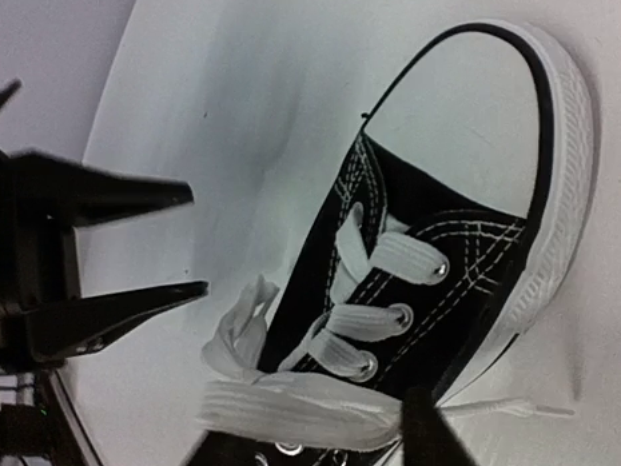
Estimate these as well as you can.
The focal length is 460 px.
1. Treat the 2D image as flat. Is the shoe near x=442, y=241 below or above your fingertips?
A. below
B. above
B.
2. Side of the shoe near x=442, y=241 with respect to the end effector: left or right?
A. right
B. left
A.
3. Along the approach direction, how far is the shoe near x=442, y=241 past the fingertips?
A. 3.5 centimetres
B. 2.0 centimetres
A.
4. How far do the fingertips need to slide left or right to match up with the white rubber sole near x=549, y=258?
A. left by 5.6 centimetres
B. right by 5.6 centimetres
B.
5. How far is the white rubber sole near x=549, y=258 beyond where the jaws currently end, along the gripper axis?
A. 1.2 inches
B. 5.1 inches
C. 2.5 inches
A.
